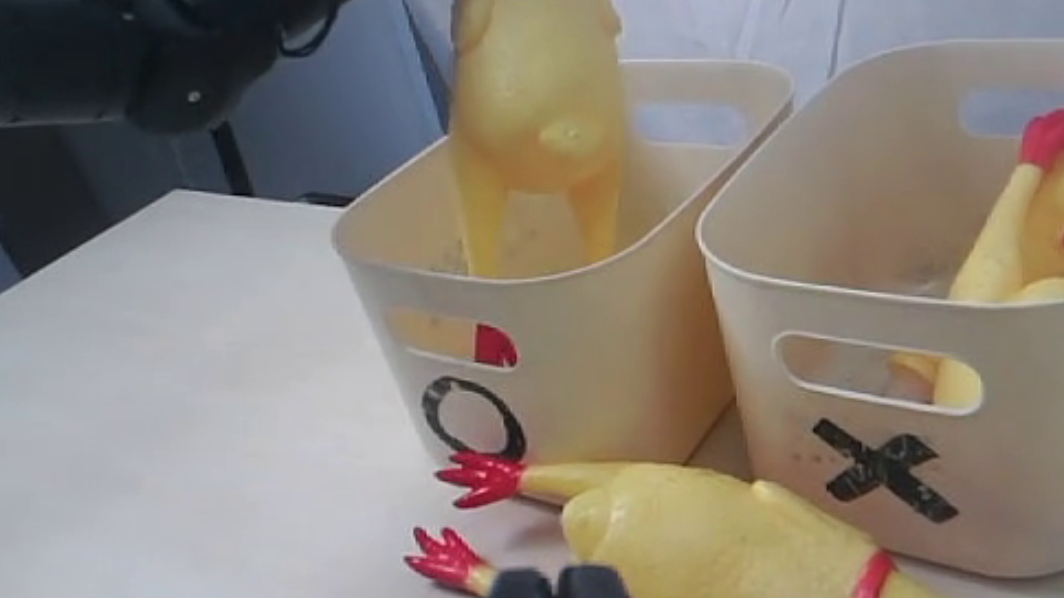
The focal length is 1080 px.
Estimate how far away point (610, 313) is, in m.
0.456
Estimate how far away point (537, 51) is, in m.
0.478
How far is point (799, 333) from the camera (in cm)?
41.0
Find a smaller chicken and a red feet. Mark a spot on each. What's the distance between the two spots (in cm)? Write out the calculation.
Smaller chicken: pixel (537, 27), depth ≈ 47.8 cm
Red feet: pixel (493, 478), depth ≈ 51.8 cm
Offset in the image plane ≈ 20.4 cm
Depth offset = 51.8 − 47.8 = 4.0 cm
Straight-line distance = √(offset in the image plane² + depth offset²) = √(20.4² + 4.0²) = 20.8 cm
